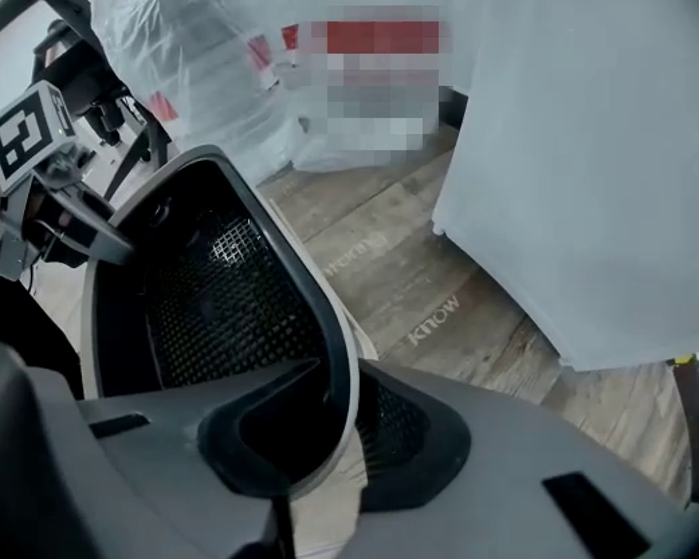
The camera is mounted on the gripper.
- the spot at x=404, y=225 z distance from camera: 29.9 centimeters.
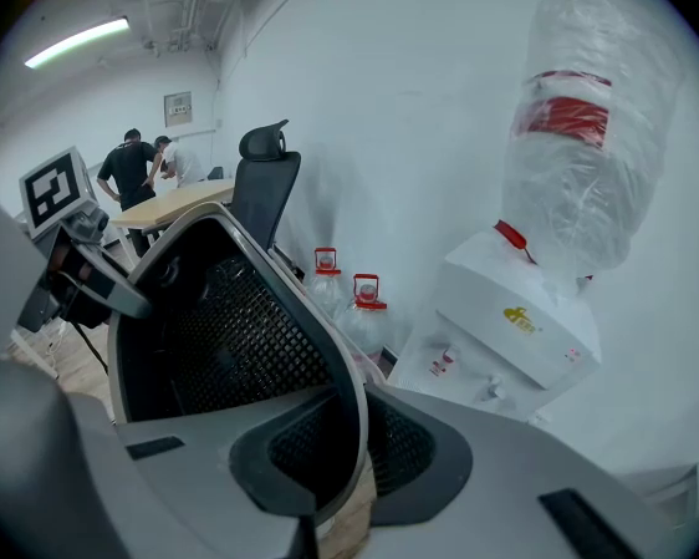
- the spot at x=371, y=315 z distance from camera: 72.1 centimeters.
